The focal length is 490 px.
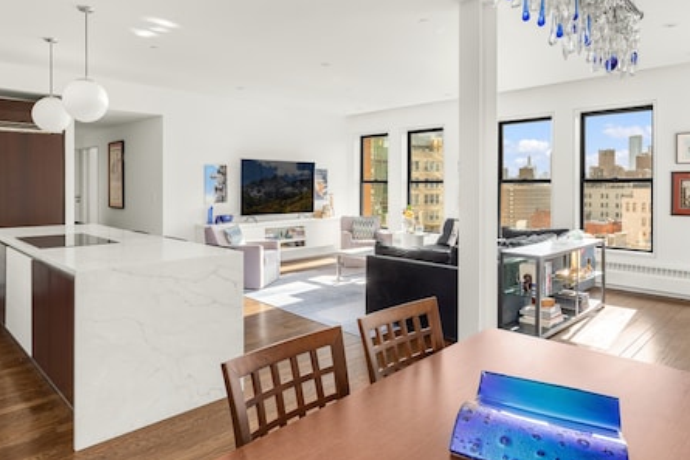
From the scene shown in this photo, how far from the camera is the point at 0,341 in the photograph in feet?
12.6

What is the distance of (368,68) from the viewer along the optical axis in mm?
5657

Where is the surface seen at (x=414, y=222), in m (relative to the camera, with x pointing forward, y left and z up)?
(7.84, -1.07, 0.14)

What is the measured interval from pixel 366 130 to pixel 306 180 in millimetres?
1560

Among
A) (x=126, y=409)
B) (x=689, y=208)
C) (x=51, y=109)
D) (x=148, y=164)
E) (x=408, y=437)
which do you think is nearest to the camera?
(x=408, y=437)

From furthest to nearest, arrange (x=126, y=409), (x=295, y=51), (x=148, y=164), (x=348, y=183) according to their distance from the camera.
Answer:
(x=348, y=183)
(x=148, y=164)
(x=295, y=51)
(x=126, y=409)

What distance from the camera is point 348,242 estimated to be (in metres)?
8.25

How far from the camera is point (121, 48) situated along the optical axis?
460 cm

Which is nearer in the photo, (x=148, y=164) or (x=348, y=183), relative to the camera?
(x=148, y=164)

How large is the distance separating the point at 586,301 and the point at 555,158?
7.81 feet

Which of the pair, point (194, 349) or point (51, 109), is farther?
point (51, 109)

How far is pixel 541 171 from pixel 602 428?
6.51m

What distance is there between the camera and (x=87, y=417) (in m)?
2.37

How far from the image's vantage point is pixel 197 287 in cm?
277

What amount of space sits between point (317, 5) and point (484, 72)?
1342mm

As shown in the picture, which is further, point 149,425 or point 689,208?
point 689,208

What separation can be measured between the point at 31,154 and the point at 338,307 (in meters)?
3.82

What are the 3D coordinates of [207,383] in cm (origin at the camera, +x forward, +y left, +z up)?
(288, 81, -88)

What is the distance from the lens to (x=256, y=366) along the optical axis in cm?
129

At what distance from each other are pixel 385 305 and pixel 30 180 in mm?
4128

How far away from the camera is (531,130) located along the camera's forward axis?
7.19 m

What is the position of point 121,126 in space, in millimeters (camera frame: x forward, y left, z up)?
(7584, 3614, 1680)

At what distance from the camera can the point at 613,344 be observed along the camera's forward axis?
4.30 meters
